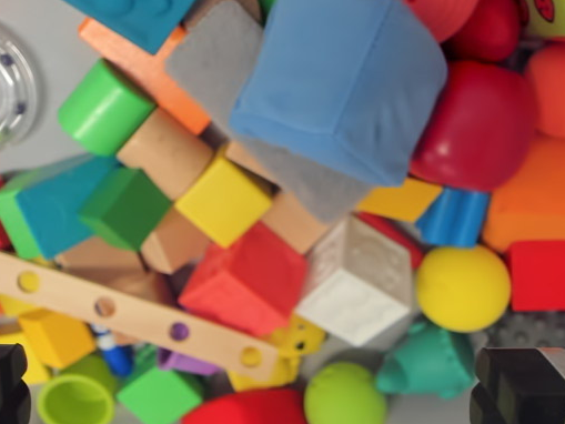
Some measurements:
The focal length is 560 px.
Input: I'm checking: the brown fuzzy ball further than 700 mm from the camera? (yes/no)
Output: no brown fuzzy ball visible
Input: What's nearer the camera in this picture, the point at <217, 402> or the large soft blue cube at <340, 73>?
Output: large soft blue cube at <340, 73>
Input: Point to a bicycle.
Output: no bicycle in view
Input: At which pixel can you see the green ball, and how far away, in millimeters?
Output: <344, 402>, 404 mm
